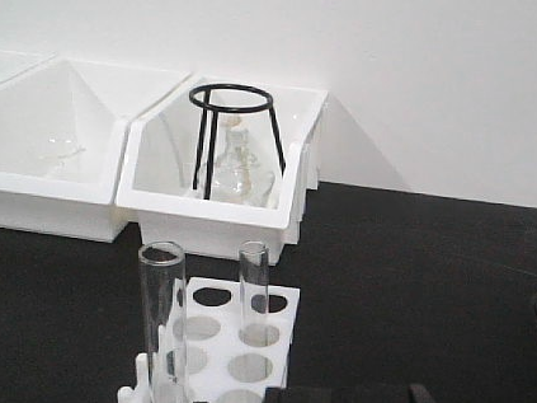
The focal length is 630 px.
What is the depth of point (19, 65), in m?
0.735
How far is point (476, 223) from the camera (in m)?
0.718
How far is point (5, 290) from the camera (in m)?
0.529
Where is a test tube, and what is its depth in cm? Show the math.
Location: (161, 259)
Edge pixels: (145, 329), (184, 328)
Size in pixels = √((184 - 145)² + (329 - 328)²) = 39 px
Physical size ≈ 1.6 cm
Distance from the camera = focal length · physical size / size in pixels = 630 · 1.6 / 39 = 25.8 cm
